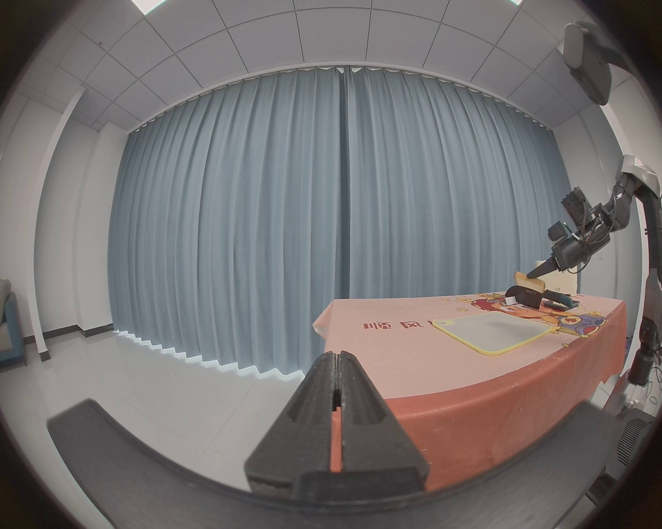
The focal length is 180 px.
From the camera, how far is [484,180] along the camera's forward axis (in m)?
1.140

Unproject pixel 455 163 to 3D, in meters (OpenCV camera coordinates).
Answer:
(1.022, -0.826, 1.160)

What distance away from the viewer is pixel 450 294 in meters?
1.172

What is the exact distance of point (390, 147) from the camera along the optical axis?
119.6 cm

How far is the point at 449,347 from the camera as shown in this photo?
10.37 inches

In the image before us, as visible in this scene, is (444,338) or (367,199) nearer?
(444,338)

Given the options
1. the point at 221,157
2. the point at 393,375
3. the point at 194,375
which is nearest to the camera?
the point at 393,375

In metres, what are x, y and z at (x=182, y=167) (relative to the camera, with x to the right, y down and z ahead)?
(-1.390, -0.910, 1.259)

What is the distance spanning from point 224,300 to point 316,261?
79.0 centimetres

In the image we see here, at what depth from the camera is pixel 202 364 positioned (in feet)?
4.143

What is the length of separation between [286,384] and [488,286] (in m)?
1.773

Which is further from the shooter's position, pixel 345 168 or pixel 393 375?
pixel 345 168

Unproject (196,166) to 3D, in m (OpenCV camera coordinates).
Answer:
(-1.222, -0.887, 1.271)

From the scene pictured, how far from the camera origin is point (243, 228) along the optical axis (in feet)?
4.152

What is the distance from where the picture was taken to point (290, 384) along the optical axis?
1.161 metres

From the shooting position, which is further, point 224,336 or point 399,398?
point 224,336

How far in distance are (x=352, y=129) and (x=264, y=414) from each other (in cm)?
205.4

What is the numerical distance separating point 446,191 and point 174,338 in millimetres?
2671

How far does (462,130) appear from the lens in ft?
3.743

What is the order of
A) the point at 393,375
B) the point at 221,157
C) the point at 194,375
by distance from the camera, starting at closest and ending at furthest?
the point at 393,375 → the point at 194,375 → the point at 221,157

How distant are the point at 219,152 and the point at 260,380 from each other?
1935mm

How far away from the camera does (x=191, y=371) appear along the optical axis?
44.76 inches

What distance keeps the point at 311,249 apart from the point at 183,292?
1.199 m
